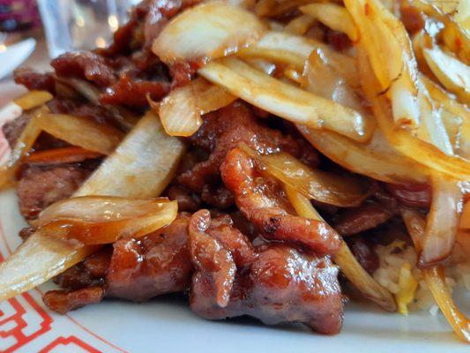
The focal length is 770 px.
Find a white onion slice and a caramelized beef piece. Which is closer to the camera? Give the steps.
White onion slice: at (285, 98), depth ≈ 21.9 cm
Caramelized beef piece: at (262, 282), depth ≈ 19.5 cm
Compare the depths: 19.5 < 21.9
Closer to the camera: caramelized beef piece
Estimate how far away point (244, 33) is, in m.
0.231
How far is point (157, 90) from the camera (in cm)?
23.7
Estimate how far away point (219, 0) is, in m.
0.242
